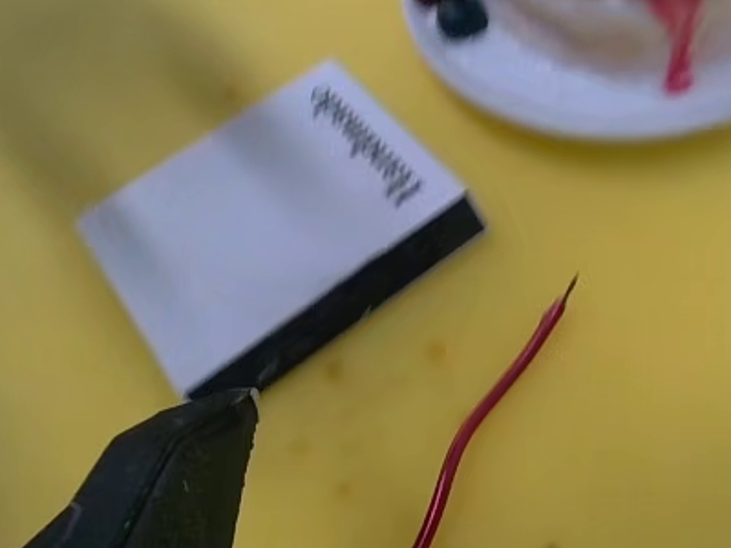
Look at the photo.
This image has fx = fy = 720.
Seen from the camera, of the spot at pixel (532, 386) and the spot at pixel (52, 315) the further one is the spot at pixel (52, 315).
The distance from the camera to the spot at pixel (490, 30) is 200 millimeters.
Looking through the camera, the spot at pixel (48, 256) is about 200 millimeters away.
The depth of the spot at pixel (386, 380) is 164 millimeters.
The photo places the spot at pixel (660, 92) at a depth of 177 millimeters.
The spot at pixel (488, 357) lies at roughly 162 millimeters from the camera.
